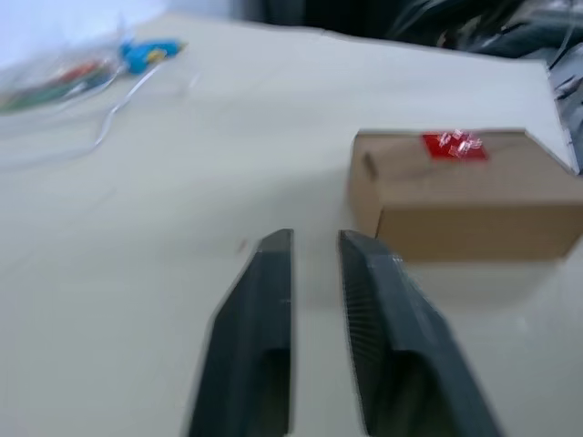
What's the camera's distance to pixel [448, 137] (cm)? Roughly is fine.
It's about 29 cm away.
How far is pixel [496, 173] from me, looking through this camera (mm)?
253 mm from the camera.
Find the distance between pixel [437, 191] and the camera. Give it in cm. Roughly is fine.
Roughly 24 cm from the viewpoint.
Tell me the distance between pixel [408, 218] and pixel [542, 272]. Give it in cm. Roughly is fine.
Around 13 cm, point to point.
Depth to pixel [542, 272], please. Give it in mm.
It's 271 mm away.
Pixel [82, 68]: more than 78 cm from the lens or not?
no
